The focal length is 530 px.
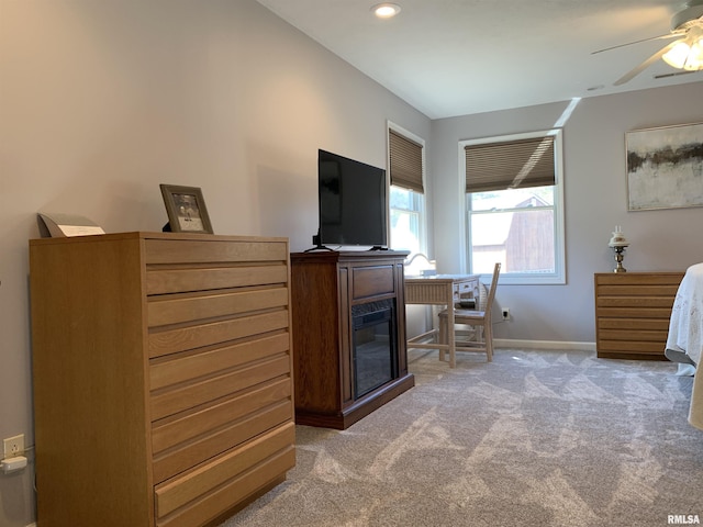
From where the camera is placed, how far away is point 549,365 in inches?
176

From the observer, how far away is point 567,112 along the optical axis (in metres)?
5.23

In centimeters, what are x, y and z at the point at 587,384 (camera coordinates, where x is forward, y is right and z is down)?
(374, 167, 86)

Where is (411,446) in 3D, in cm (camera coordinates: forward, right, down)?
(259, 29, 90)

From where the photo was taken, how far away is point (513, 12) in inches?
129

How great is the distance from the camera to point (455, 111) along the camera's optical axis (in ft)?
18.2

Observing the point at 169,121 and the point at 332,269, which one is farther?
the point at 332,269

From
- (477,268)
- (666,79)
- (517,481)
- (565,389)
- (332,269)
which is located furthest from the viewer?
(477,268)

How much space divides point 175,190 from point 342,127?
201 centimetres

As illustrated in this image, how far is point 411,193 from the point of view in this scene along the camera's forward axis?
537 centimetres

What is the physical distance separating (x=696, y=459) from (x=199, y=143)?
2.72 meters

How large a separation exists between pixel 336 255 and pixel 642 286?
307 cm

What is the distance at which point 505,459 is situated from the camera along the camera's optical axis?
2.38 metres

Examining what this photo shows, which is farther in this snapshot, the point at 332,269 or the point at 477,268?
the point at 477,268

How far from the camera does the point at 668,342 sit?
3.58 metres

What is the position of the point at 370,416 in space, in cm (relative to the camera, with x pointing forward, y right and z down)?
(309, 11, 90)

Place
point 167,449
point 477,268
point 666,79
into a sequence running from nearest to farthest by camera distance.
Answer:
point 167,449 → point 666,79 → point 477,268

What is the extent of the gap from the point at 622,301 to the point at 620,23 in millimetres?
2298

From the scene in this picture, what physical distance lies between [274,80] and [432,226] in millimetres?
2999

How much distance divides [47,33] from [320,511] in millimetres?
2025

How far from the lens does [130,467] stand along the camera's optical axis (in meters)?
1.58

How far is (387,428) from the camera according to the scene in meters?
2.87

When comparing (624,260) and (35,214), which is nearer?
(35,214)
